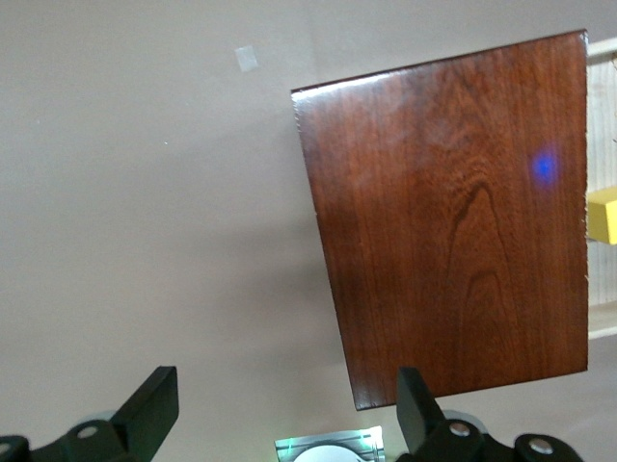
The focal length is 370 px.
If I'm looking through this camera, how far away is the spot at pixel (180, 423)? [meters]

Depth: 0.669 m.

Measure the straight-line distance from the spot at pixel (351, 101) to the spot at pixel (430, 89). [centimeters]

Estimated: 7.0 cm.

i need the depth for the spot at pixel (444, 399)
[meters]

Close to 0.655 m.

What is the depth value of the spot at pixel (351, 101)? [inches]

The spot at pixel (351, 101) sits about 13.0 in away.

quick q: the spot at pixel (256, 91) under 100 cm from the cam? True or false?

True

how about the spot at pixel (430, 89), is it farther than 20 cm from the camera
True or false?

True

